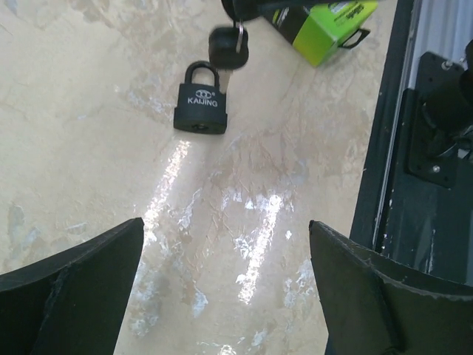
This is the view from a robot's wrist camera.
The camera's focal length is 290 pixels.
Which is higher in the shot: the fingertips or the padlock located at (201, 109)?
the padlock located at (201, 109)
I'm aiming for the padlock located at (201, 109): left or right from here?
left
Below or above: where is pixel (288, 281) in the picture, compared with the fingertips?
below
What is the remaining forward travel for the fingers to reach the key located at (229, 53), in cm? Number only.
11.5
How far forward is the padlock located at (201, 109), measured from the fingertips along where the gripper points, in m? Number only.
0.178
